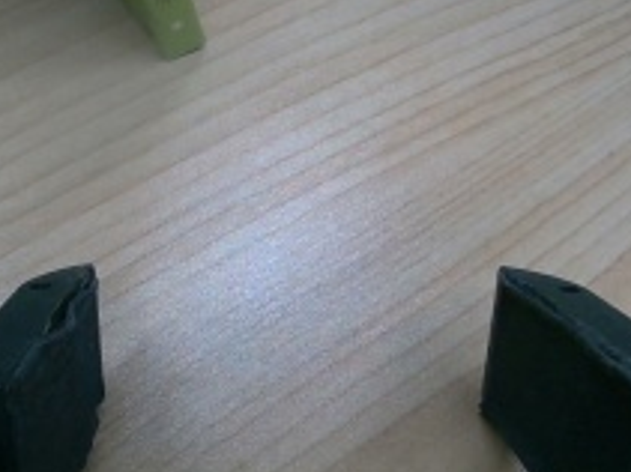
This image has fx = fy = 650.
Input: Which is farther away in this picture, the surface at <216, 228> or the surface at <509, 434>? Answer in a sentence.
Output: As for the surface at <216, 228> and the surface at <509, 434>, the farther away is the surface at <216, 228>.
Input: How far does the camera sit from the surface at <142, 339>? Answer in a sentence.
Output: Seen from the camera, the surface at <142, 339> lies at a depth of 108 millimeters.
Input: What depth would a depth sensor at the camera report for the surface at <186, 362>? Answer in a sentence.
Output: The camera is separated from the surface at <186, 362> by 106 millimeters.
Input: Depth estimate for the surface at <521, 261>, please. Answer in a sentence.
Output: The depth at the surface at <521, 261> is 125 millimeters.
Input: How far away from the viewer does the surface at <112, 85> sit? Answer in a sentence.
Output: The camera sees the surface at <112, 85> at a depth of 139 millimeters.
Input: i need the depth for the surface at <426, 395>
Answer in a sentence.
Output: In camera coordinates, the surface at <426, 395> has a depth of 108 millimeters.
